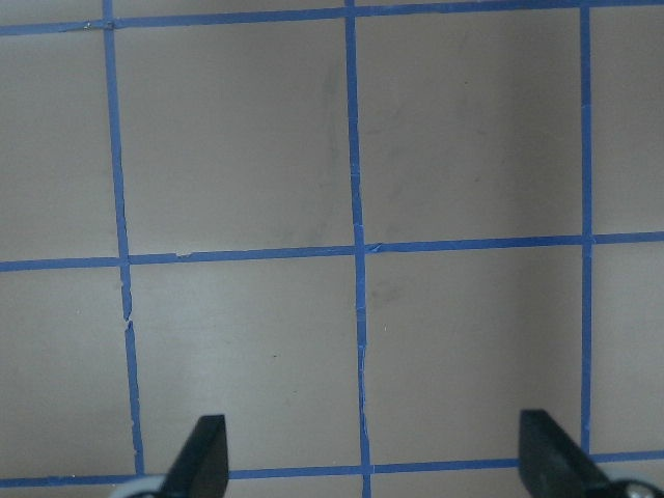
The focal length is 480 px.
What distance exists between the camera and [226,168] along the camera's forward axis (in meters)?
0.49

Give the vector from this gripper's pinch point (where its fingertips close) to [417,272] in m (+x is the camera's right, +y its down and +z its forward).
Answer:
(0.075, -0.035, 0.342)

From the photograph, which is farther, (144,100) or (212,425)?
(144,100)

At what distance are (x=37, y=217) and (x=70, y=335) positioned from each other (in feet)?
0.42

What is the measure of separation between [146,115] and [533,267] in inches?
16.78

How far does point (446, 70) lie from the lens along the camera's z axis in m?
0.48

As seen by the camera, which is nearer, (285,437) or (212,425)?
(212,425)

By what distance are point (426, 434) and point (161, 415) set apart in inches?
11.25

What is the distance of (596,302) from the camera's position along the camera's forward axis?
506 mm

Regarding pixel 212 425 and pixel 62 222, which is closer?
pixel 212 425

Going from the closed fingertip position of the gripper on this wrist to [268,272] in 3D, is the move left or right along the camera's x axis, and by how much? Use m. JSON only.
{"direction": "left", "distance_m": 0.080}

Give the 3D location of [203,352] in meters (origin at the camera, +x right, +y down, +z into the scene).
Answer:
(-0.137, 0.107, 0.509)

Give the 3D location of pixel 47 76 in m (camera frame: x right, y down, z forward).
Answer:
(-0.287, -0.175, 0.481)

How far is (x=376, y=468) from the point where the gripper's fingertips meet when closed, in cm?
40.5

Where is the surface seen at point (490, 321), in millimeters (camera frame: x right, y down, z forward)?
(165, 74, 508)

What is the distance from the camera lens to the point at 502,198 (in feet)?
1.63

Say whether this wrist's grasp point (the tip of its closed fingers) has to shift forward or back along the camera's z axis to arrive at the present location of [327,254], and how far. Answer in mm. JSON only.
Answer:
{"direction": "forward", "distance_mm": 340}

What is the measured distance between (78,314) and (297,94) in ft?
1.05

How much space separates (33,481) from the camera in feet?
1.71

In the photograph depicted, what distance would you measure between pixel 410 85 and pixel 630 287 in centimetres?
31.2

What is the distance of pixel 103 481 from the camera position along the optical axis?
52.1 centimetres

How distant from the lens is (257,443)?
51.9 centimetres

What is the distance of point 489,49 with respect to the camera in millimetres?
481

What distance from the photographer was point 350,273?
1.649ft

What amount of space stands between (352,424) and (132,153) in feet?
1.20
